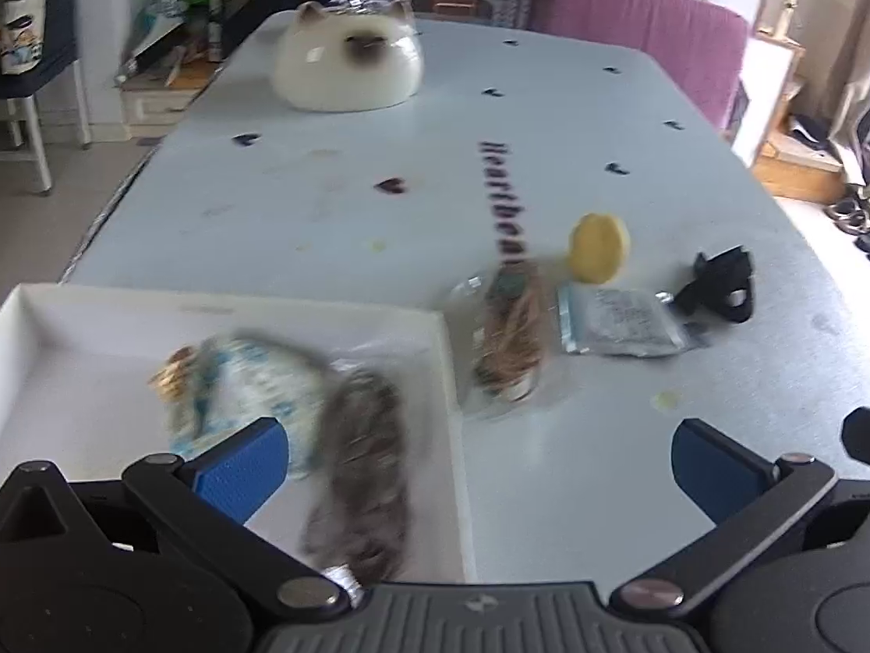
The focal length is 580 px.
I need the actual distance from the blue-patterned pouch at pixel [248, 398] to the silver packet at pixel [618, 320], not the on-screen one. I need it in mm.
263
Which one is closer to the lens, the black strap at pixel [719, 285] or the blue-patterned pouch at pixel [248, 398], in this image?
blue-patterned pouch
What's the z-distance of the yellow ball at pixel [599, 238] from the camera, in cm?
43.4
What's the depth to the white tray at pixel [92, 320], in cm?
30.0
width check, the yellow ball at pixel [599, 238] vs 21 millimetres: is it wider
yes
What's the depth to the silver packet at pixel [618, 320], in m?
0.417
